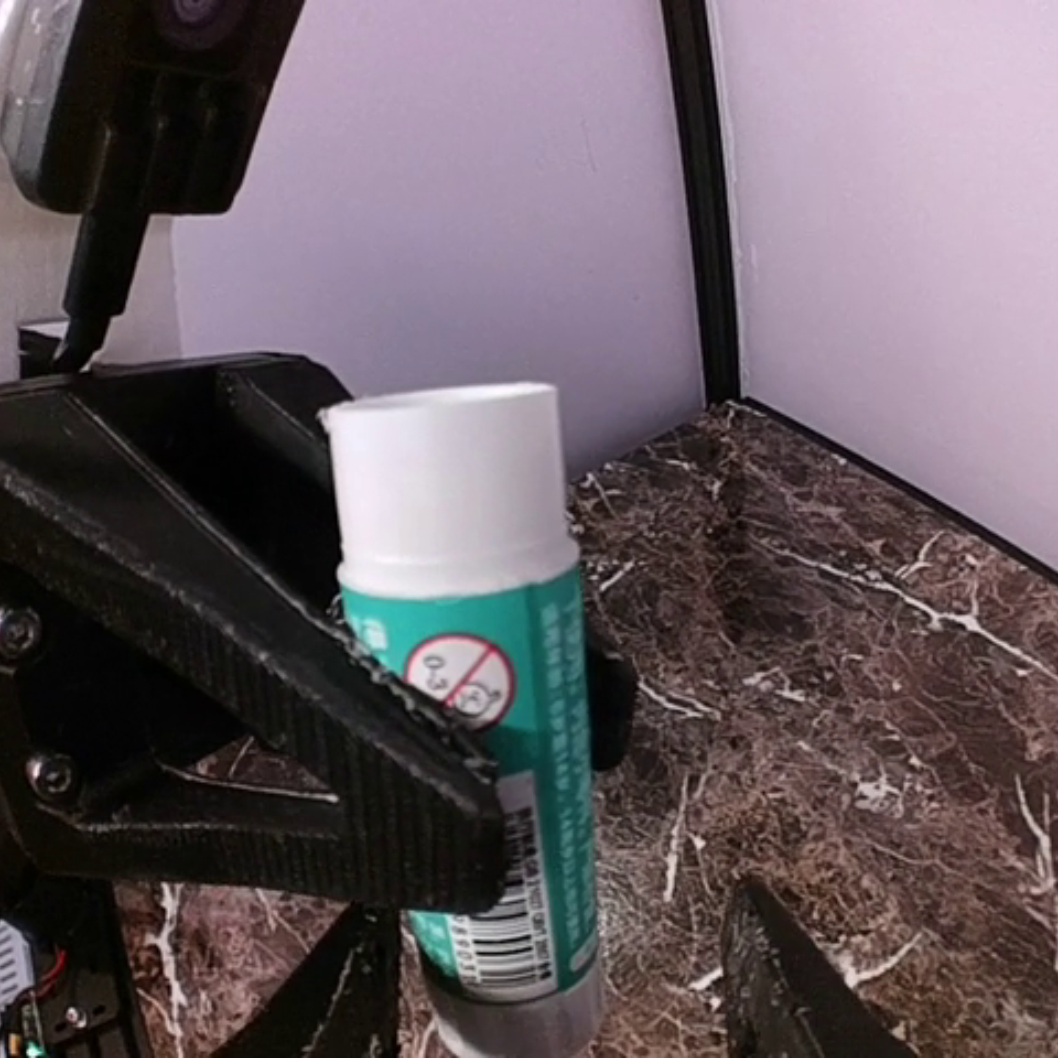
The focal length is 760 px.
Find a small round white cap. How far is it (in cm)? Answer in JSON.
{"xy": [450, 474], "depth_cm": 6.3}
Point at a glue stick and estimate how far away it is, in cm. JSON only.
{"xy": [459, 571], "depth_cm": 6.4}
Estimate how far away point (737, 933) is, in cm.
8.4
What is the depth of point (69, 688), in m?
0.080
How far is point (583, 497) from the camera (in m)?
0.684
